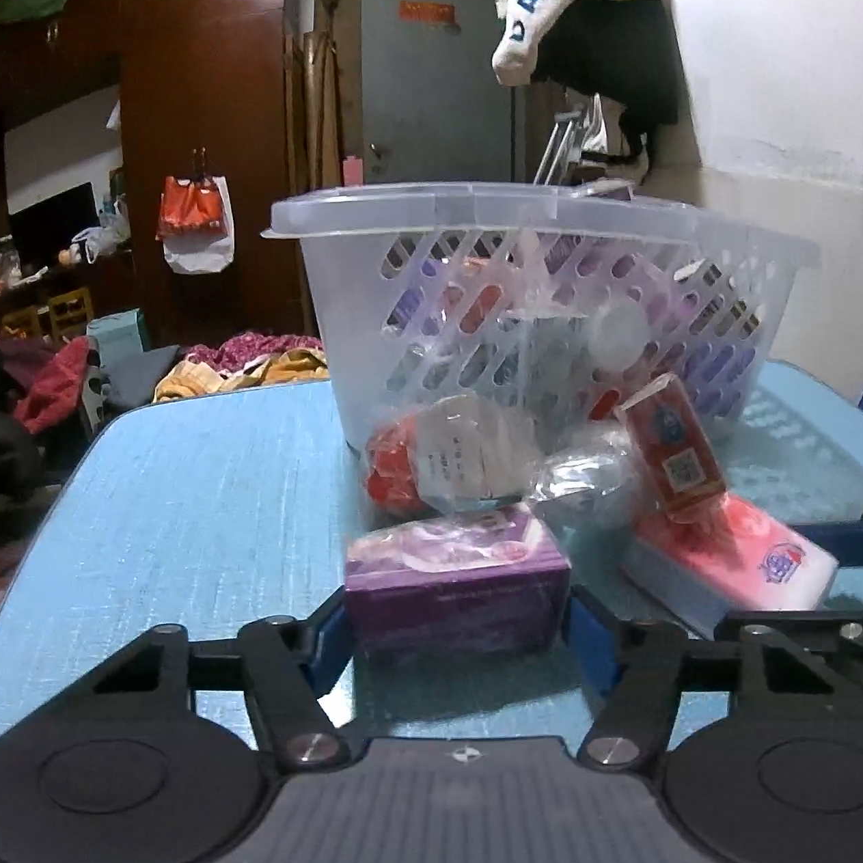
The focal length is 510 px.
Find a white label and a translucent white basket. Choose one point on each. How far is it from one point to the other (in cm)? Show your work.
White label: at (441, 461), depth ≈ 17.5 cm
Translucent white basket: at (529, 222), depth ≈ 17.8 cm
Difference in the image plane ≈ 9.9 cm
Depth difference = 17.8 − 17.5 = 0.3 cm
Distance = √(difference in the image plane² + depth difference²) = √(9.9² + 0.3²) = 9.9 cm
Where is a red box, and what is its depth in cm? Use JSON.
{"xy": [677, 454], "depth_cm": 15.9}
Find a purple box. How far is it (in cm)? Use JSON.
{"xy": [454, 583], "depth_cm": 13.2}
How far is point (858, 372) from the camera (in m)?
0.671
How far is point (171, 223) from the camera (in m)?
1.729
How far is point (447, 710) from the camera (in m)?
0.144
